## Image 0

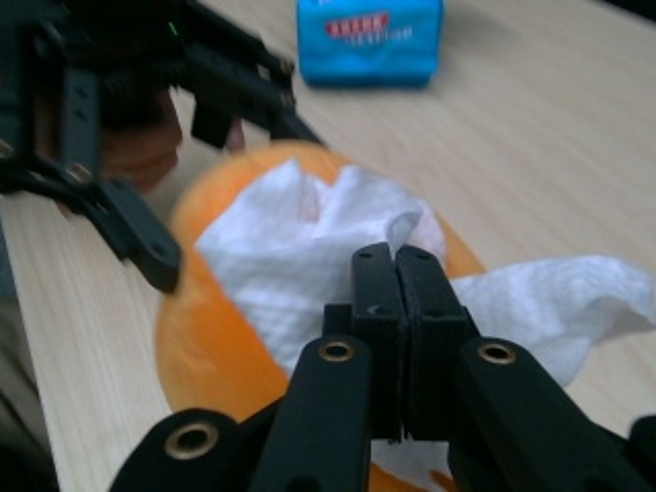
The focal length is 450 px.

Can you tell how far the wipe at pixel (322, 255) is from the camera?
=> About 4.2 inches from the camera.
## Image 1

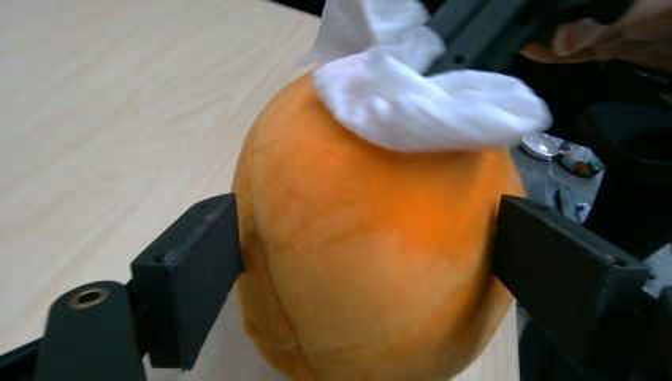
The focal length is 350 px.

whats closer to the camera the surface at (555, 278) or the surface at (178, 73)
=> The surface at (555, 278) is closer.
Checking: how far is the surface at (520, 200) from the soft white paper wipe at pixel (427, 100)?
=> About 1.4 inches, straight-line.
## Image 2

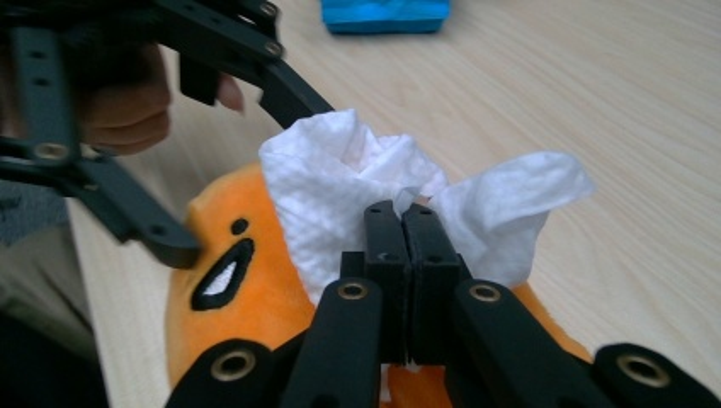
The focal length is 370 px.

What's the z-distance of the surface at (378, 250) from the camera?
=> The depth is 3.0 inches.
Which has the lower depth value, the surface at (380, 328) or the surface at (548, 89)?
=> the surface at (380, 328)
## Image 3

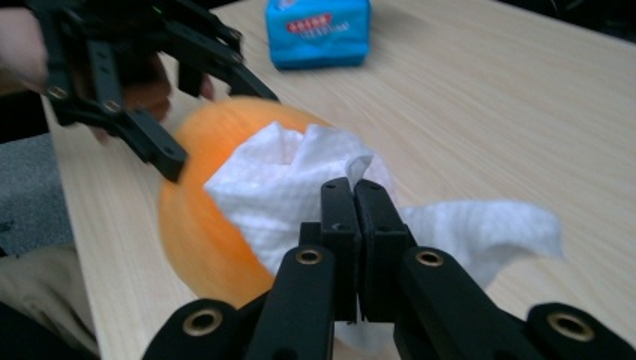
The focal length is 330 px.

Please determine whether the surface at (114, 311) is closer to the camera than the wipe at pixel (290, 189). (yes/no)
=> No
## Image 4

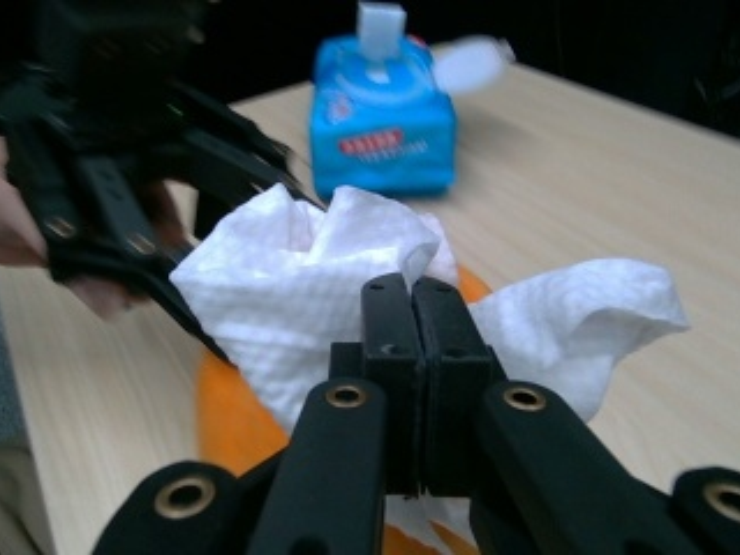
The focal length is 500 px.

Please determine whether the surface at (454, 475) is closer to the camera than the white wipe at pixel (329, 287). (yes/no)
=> Yes
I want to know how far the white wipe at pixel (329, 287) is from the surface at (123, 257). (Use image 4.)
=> 3.3 inches or so.
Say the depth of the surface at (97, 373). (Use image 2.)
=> Close to 10.6 inches.
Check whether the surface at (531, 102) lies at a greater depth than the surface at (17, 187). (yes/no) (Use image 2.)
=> No
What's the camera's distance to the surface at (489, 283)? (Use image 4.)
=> About 13.3 inches.
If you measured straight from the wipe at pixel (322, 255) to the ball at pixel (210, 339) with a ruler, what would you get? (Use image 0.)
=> 1.5 inches or so.
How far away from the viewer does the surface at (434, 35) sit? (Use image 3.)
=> About 16.8 inches from the camera.
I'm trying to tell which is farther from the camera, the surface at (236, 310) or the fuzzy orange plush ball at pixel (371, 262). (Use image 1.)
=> My answer is the surface at (236, 310).
